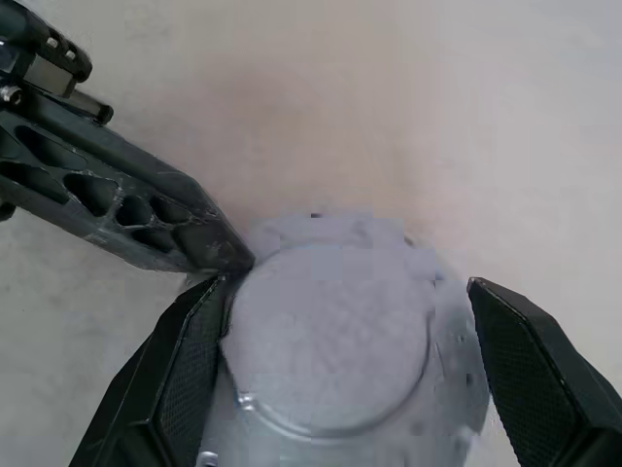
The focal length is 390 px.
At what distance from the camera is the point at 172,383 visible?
6.5 cm

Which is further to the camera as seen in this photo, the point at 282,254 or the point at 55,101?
the point at 282,254

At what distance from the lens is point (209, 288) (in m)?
0.089

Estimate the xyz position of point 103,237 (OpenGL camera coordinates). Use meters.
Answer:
(-0.046, -0.001, -0.087)

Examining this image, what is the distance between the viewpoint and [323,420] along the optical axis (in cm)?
7.7

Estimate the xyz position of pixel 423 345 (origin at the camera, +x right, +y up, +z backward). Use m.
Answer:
(0.026, -0.025, -0.086)

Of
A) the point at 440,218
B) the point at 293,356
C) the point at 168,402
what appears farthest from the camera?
the point at 440,218

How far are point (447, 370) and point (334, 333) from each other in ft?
0.088

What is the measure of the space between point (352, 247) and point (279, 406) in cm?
4.3

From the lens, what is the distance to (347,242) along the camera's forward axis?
0.336ft

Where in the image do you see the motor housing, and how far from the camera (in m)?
(336, 360), 0.083 m

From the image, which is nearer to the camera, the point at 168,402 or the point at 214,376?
the point at 168,402

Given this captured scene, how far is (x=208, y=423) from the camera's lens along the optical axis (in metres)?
0.082

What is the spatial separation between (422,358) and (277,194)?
0.082 m

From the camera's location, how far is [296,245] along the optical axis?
102 millimetres

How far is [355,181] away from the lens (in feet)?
0.507

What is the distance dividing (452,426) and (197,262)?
2.75 inches

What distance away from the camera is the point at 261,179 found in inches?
5.79
